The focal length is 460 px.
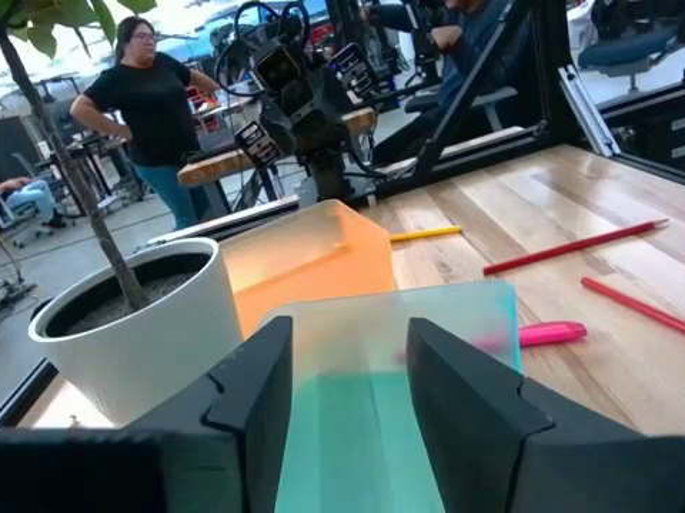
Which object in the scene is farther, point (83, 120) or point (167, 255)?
point (83, 120)

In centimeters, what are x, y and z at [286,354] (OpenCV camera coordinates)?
(-1.1, 1.9, 9.0)

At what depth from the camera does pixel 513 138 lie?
0.76 metres

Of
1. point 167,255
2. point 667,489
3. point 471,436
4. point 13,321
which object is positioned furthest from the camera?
point 13,321

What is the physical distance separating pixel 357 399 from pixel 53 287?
4046 mm

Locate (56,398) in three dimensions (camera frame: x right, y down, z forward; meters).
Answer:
(-0.302, 0.150, 0.465)

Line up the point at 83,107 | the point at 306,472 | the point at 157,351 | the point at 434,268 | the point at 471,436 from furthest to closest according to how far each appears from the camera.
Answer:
the point at 83,107 → the point at 434,268 → the point at 306,472 → the point at 157,351 → the point at 471,436

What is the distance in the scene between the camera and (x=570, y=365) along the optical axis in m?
0.32

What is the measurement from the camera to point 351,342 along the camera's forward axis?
0.38 metres

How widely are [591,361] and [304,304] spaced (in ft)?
0.66

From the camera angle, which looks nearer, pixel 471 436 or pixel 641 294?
pixel 471 436

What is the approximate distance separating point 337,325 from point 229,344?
95 millimetres

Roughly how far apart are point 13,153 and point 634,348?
5524 millimetres

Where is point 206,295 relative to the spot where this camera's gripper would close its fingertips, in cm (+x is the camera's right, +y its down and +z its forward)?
(-8.9, 0.5, 17.4)

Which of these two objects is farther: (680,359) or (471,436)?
(680,359)

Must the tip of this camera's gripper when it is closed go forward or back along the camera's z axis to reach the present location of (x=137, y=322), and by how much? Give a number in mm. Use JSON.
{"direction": "forward", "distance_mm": 143}

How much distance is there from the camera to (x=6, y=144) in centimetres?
435.3

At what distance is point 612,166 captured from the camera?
59.1cm

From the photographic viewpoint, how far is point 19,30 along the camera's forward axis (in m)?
0.28

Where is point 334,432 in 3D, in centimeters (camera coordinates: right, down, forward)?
(-0.6, 12.2, 31.8)

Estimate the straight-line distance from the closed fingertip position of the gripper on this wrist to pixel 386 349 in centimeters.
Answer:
27.2

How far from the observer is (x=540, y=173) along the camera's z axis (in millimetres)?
637

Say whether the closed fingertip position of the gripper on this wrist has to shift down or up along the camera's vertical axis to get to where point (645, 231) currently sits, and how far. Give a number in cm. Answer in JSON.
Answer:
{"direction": "up", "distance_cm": 4.3}

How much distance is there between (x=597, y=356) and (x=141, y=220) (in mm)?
4889

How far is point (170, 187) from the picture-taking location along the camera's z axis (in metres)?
2.49

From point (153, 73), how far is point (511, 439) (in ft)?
9.26

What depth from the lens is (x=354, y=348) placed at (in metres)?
0.38
